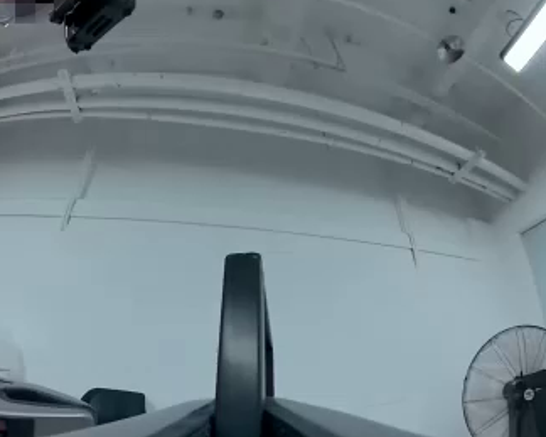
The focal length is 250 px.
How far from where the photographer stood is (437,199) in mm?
2363

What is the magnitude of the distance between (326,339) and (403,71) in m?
2.001

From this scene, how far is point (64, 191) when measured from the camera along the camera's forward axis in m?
1.468

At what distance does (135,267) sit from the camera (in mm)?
1310

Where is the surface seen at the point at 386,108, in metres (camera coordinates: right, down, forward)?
(0.932, -0.920, 2.047)

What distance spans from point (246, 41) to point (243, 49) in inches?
2.20

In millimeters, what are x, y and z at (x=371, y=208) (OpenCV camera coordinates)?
(790, -97, 2042)

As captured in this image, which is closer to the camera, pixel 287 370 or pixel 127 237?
pixel 287 370

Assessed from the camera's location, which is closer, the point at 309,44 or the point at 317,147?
the point at 309,44

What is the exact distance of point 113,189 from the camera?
157.3 cm

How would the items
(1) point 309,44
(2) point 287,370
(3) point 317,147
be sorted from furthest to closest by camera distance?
(3) point 317,147 → (1) point 309,44 → (2) point 287,370

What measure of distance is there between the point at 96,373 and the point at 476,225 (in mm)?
3421

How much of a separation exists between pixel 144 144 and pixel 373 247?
188.1cm

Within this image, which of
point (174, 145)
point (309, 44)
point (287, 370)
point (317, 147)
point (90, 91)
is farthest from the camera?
point (317, 147)

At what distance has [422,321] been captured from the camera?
62.53 inches

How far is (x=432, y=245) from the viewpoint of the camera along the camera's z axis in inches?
78.80

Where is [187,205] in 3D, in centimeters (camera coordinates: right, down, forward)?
(-55.3, -10.1, 163.2)

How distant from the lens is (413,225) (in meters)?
2.068

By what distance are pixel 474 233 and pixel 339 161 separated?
1.561 m

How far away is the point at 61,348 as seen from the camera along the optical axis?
0.954 m

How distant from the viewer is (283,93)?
4.966 feet

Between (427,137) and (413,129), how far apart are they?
14.0cm
